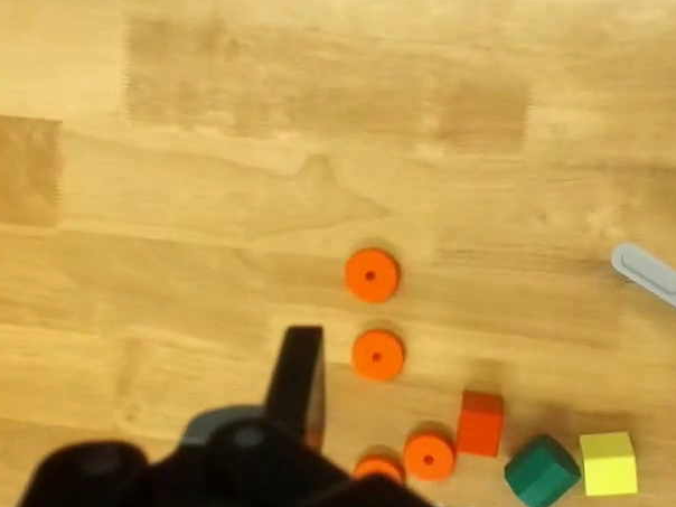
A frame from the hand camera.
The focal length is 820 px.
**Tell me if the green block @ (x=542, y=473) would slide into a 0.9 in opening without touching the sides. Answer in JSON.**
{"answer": false}

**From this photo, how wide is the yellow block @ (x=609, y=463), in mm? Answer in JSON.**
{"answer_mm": 36}

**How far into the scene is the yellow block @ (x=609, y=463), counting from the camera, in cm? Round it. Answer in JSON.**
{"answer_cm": 55}

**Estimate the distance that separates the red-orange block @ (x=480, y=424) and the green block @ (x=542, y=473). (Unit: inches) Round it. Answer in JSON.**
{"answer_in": 2}

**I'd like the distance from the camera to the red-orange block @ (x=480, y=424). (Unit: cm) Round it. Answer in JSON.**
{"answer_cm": 55}

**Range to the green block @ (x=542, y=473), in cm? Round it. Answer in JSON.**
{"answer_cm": 55}

